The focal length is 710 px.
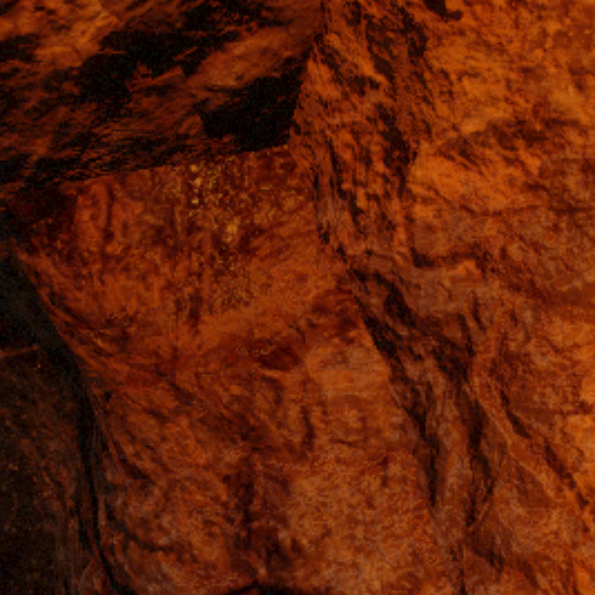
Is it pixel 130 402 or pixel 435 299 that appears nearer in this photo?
pixel 435 299

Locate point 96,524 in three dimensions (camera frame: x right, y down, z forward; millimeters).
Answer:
(-596, 685, 2082)

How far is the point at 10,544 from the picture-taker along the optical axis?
245cm

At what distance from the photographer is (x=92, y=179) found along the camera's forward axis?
1821 millimetres

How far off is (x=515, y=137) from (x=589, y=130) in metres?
0.13

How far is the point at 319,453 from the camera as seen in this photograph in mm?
1715

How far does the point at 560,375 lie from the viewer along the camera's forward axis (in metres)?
1.32

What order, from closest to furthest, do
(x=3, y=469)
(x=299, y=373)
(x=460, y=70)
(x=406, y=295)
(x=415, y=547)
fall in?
(x=460, y=70) < (x=415, y=547) < (x=406, y=295) < (x=299, y=373) < (x=3, y=469)

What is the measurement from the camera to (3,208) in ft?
5.94

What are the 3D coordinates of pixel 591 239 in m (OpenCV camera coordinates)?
(0.54, -0.10, 1.31)

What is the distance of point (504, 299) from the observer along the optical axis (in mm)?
1447

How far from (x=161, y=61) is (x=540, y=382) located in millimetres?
1016

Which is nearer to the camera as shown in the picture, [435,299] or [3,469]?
[435,299]

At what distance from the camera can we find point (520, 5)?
1281 mm

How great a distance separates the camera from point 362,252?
1.70 meters

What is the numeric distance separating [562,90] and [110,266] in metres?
1.07

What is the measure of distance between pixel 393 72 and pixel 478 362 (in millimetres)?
616

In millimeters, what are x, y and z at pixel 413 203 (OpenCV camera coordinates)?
(250, -190, 1551)

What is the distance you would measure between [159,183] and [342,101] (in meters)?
0.50

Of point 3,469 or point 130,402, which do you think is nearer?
point 130,402

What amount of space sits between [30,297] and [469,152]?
55.5 inches

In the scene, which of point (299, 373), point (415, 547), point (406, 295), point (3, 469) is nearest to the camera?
point (415, 547)

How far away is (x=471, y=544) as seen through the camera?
1.40m
